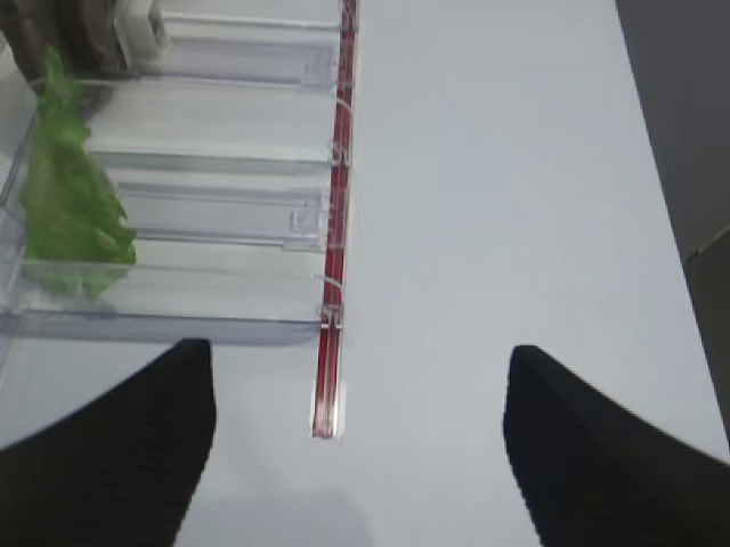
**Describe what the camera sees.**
A pale table top fills most of the view, with a clear plastic rack or set of trays on the left and a red strip running along its right side. A ruffled green leaf lies over the left part of the clear plastic, and some brown and white items are partly visible in the top left corner. Two dark gripper fingers reach in from the bottom of the picture.

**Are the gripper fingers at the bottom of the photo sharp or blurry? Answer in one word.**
Blurry

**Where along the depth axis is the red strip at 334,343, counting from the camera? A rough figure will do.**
That's 293 millimetres.

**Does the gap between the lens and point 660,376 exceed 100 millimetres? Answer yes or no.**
Yes

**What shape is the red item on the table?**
It is a long, narrow, straight strip.

